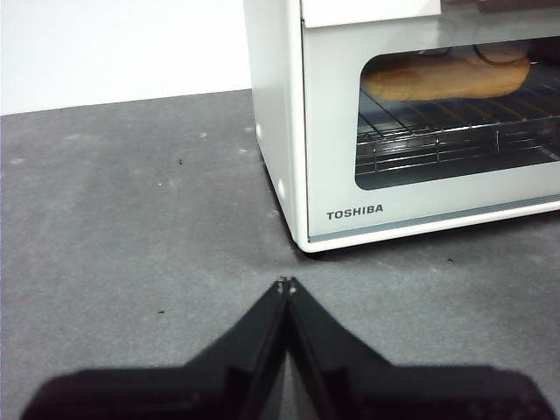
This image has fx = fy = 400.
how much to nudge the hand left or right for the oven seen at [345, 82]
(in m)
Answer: right: 0.032 m
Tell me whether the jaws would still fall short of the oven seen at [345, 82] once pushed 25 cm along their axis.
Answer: nope
